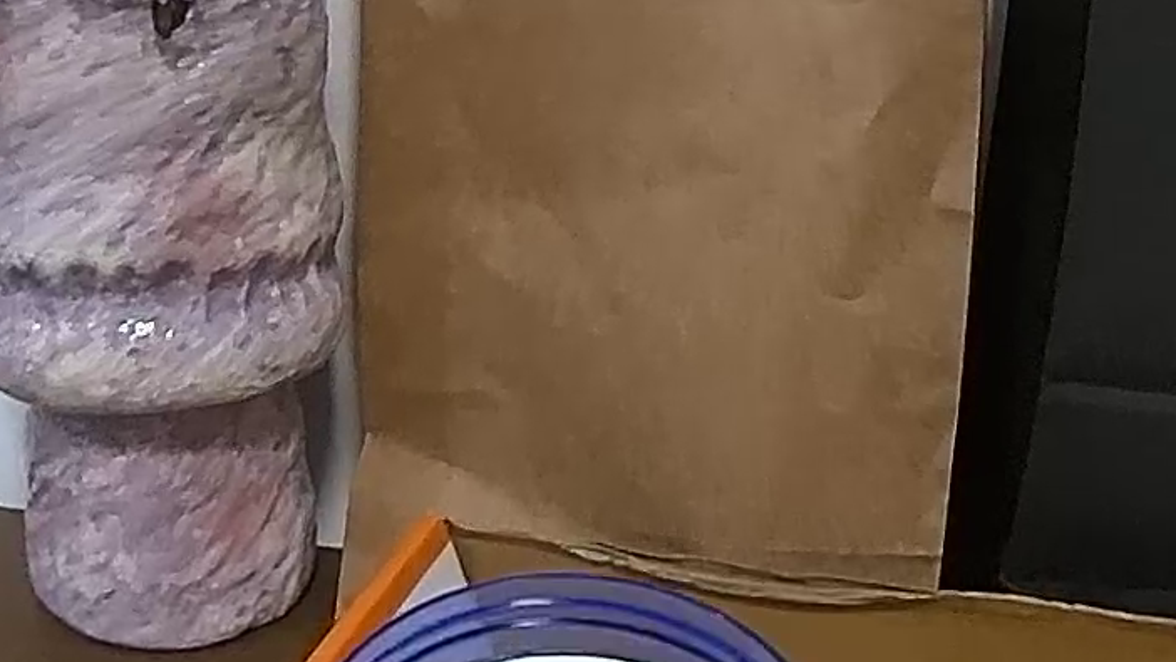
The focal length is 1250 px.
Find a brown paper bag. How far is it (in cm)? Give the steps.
Pixel: (664, 185)
Edge pixels: (360, 94), (977, 111)
Apparent size = sqrt((977 - 360)**2 + (111 - 94)**2) = 617 px
Physical size ~ 20.5 cm
Distance from the camera = focal length * physical size / apparent size = 1250 * 20.5 / 617 = 41.5 cm
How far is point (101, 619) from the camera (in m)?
0.411
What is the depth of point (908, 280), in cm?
38.7
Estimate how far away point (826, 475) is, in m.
0.400
